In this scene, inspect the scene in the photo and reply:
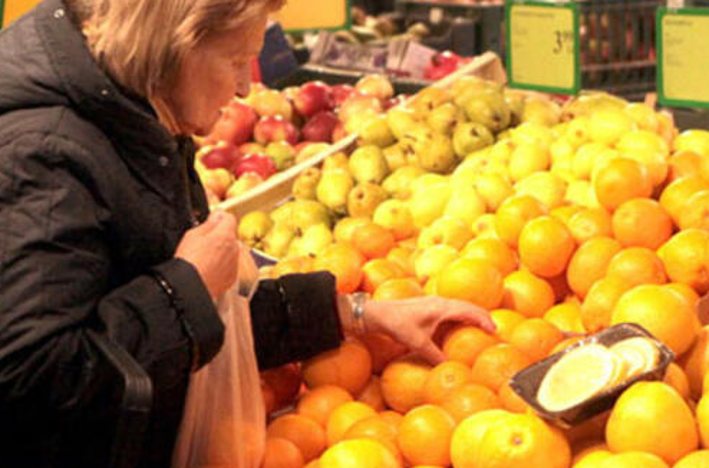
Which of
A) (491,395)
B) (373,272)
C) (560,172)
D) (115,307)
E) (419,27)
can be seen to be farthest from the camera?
(419,27)

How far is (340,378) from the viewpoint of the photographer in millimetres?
2286

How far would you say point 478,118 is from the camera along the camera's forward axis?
12.5 ft

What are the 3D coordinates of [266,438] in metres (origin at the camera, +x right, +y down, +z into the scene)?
(-0.16, 0.37, 2.08)

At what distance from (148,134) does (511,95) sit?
7.90 ft

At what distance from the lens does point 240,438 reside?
194 cm

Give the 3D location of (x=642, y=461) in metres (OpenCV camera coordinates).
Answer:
(0.42, 0.33, 1.63)

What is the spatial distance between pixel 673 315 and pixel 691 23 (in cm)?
154

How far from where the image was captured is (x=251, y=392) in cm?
203

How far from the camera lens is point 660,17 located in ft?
10.9

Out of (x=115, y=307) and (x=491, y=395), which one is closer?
(x=115, y=307)

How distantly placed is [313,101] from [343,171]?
1058 millimetres

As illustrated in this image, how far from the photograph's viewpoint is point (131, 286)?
1.71 meters

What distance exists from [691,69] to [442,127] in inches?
34.6

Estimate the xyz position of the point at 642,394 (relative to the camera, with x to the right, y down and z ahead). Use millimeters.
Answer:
(441, 246, 1732)

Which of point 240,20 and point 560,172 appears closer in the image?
point 240,20

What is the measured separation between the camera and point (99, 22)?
1757 millimetres

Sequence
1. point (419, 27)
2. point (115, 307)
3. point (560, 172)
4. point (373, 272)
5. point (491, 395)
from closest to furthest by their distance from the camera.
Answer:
1. point (115, 307)
2. point (491, 395)
3. point (373, 272)
4. point (560, 172)
5. point (419, 27)

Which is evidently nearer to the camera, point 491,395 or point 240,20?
point 240,20

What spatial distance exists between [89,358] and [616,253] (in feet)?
4.12

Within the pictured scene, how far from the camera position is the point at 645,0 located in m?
5.34

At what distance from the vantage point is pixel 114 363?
1585 millimetres

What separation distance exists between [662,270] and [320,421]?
0.79 metres
